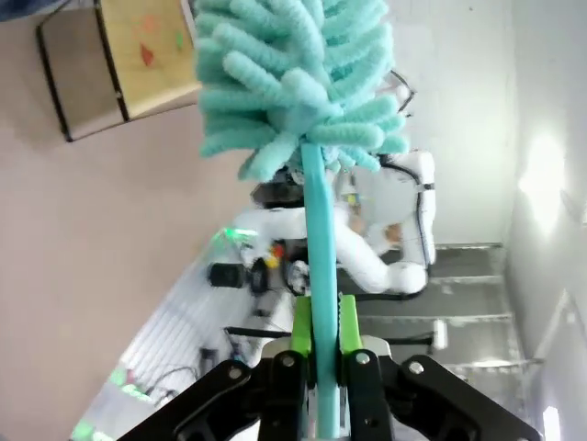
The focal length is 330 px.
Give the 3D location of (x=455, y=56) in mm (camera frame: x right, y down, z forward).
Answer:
(1674, -1709, 2882)

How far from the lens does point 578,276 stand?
5.759 feet

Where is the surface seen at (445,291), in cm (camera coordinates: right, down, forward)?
(175.5, 81.4, 349.9)

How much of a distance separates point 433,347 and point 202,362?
2.264 ft

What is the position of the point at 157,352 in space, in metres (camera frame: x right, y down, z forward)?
(-0.363, 0.351, 0.790)

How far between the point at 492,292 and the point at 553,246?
1233 millimetres

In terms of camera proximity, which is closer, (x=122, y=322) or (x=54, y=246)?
(x=54, y=246)

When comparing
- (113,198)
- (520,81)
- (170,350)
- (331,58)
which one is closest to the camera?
(331,58)

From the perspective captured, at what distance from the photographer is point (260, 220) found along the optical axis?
46.18 inches

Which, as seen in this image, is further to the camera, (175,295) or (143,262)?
(175,295)

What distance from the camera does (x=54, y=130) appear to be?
412 mm

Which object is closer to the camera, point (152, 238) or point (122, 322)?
point (122, 322)

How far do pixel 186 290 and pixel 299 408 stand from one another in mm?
920

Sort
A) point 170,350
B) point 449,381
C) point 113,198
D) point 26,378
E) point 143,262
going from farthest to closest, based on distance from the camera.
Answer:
1. point 170,350
2. point 143,262
3. point 113,198
4. point 26,378
5. point 449,381

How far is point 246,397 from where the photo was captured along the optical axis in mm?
95

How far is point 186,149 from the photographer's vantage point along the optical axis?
2.438 feet

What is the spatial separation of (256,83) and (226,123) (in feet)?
0.076

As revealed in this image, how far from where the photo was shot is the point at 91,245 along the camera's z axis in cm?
48.8

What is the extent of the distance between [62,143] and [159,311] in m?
0.531

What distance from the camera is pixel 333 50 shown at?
0.113m

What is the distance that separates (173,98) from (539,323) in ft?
11.042

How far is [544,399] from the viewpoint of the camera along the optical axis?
1972 millimetres

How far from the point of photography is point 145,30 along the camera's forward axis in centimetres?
38.7
